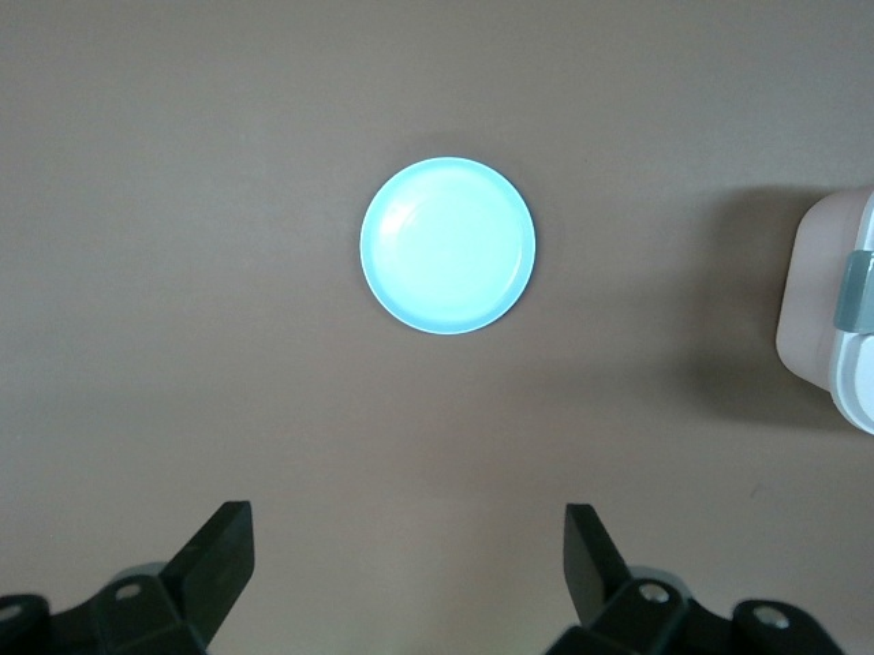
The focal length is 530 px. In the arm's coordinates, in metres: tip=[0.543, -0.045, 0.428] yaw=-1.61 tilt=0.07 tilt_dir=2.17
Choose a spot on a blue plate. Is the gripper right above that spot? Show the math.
Blue plate: pixel (447, 231)
Where the gripper would land: (453, 339)
Offset right in the picture: about -0.005 m
Offset up in the picture: about 0.118 m
Picture right, in the arm's axes = (cos(yaw), sin(yaw)) = (cos(-1.61), sin(-1.61)) = (-0.039, -0.999)
Picture up, in the arm's axes = (-sin(yaw), cos(yaw)) = (0.999, -0.039)
Move = offset right * picture right + offset up * picture up = -0.005 * (-0.039, -0.999) + 0.118 * (0.999, -0.039) = (0.118, 0.000) m
Goal = tip + move = (0.543, -0.045) + (0.118, 0.000) = (0.661, -0.045) m
Length of the move = sqrt(0.118^2 + 0.000^2) = 0.118 m
Lined up (within 0.02 m)? 0.118 >= 0.02, so no
